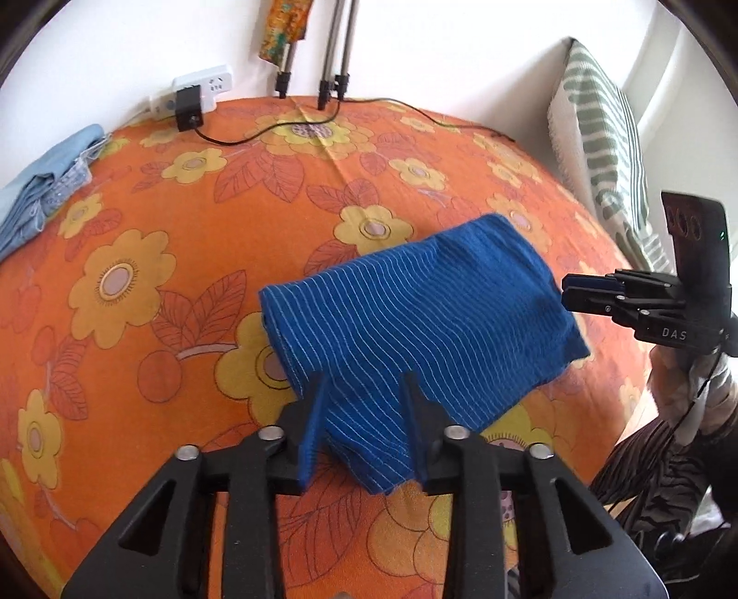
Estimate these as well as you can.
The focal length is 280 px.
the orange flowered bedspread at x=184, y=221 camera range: 7 in.
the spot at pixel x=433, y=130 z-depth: 17 in.
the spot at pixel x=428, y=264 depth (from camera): 7 in.
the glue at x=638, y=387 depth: Not visible.
